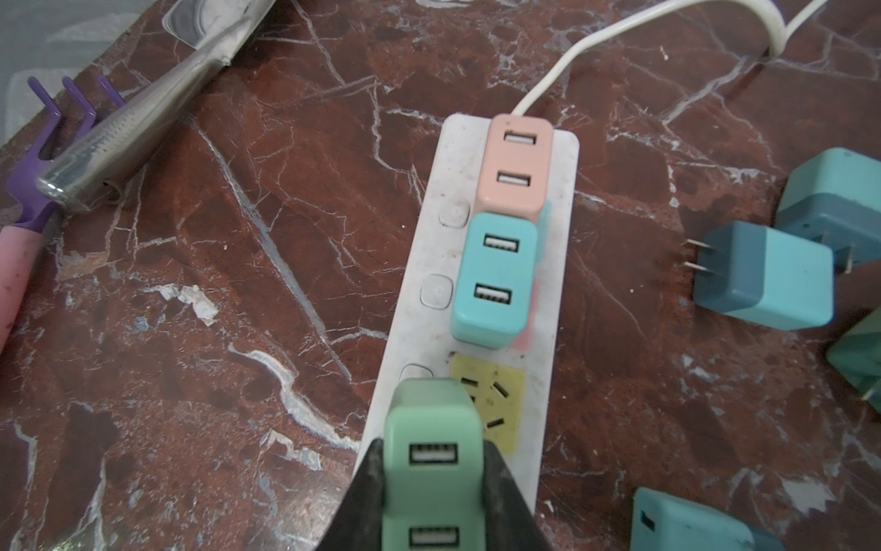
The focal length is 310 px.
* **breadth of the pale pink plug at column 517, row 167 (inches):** 1.0
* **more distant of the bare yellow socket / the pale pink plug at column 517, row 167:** bare yellow socket
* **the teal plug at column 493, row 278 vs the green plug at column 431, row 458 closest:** green plug
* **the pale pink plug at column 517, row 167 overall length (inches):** 1.6
